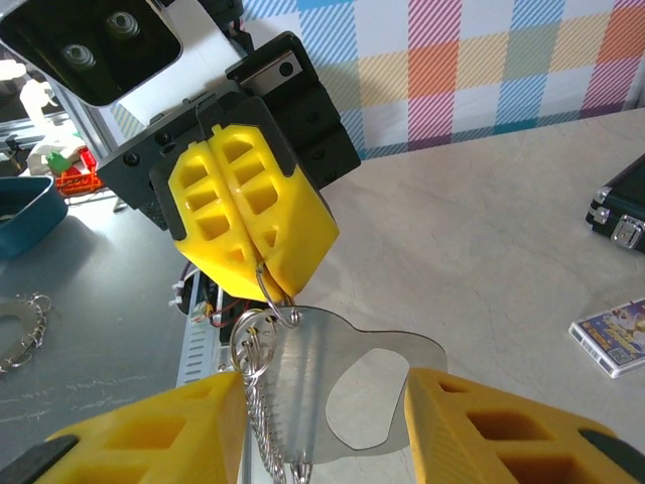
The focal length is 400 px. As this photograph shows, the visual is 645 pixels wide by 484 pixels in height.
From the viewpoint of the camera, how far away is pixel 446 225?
1.883 feet

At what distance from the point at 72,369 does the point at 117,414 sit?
0.505 metres

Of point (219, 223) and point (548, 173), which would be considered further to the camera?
point (548, 173)

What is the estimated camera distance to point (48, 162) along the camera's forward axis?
2.753 feet

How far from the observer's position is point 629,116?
0.714 m

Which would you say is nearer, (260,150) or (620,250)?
(260,150)

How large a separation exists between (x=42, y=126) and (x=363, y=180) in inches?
36.79

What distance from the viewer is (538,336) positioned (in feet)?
1.392

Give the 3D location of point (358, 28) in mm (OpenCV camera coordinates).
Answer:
(65, -347, 636)

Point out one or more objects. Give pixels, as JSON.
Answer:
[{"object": "keyring", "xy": [264, 291]}]

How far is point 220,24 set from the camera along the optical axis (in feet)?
0.647

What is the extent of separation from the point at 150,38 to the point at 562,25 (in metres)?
0.786

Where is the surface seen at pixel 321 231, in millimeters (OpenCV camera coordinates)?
(1, -4, 137)

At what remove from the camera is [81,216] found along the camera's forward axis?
739 millimetres

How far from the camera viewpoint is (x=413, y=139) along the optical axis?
0.786 meters

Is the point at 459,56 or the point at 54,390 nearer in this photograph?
the point at 54,390

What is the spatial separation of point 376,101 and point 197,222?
0.658m

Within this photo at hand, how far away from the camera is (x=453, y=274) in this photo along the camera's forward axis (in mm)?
505
